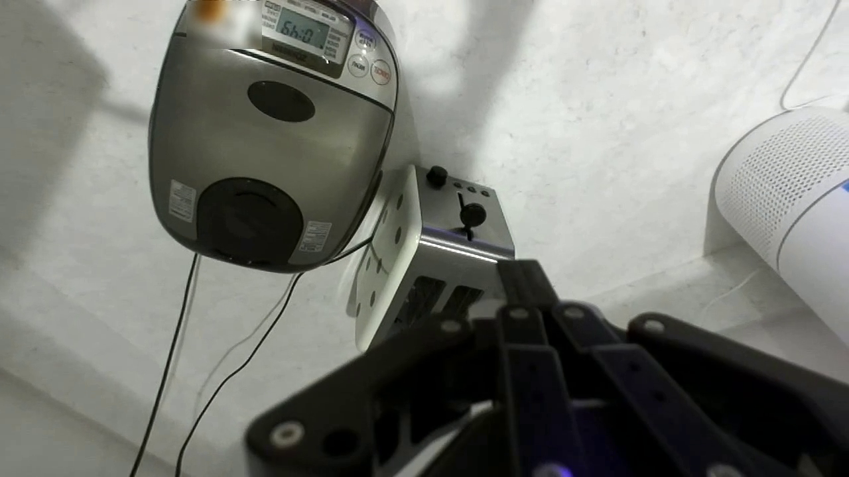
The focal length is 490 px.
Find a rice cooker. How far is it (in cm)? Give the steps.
Pixel: (272, 116)
Opposite edges: (148, 136), (389, 136)
Size in the image = 389 - 148 = 241 px
Real size: about 22.9 cm
Depth = focal length * real size / size in the image = 490 * 22.9 / 241 = 46.6 cm
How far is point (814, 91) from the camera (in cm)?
69.8
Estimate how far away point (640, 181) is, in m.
0.77
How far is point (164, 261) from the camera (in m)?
0.79
